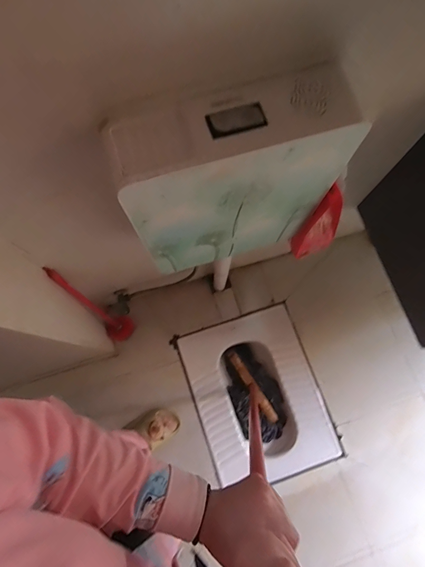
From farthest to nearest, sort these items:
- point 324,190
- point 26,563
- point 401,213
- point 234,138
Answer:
point 401,213 > point 324,190 > point 234,138 > point 26,563

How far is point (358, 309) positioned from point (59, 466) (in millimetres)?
1259

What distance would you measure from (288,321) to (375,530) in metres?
0.746

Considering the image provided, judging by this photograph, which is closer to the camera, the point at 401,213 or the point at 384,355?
the point at 401,213

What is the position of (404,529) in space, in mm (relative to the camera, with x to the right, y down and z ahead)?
(638, 817, 1112)

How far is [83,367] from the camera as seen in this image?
1.255 m

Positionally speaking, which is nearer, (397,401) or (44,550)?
(44,550)

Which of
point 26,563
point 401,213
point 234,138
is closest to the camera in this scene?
point 26,563

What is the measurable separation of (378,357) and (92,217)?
112.3 cm

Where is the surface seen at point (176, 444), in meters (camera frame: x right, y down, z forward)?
(-0.127, 0.565, 1.179)

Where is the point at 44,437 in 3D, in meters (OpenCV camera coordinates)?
(-0.146, 0.133, 0.290)

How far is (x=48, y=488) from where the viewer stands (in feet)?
0.948

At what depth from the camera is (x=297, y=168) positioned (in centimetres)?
52.0

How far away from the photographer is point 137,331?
1.290 meters

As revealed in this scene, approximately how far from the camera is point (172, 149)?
17.24 inches

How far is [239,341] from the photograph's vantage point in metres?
1.322

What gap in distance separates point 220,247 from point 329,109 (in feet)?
1.142

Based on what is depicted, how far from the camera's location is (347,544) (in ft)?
3.652

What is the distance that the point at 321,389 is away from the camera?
1263 mm

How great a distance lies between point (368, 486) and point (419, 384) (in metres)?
0.406

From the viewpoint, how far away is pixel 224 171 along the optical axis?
0.463m

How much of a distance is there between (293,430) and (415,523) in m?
0.470

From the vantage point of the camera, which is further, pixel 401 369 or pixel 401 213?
pixel 401 369
